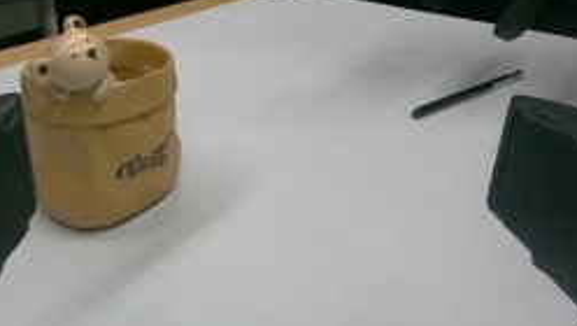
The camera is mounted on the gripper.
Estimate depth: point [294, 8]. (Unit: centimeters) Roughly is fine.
Maybe 67 centimeters.

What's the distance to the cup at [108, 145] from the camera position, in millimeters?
The depth is 234 millimeters.

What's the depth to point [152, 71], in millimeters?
Somewhere near 278 millimeters.

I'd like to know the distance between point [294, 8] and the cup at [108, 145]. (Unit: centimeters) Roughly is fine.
Around 48 centimeters, point to point.

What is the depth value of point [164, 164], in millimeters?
267 millimeters from the camera.

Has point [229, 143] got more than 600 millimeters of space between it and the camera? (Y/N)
N

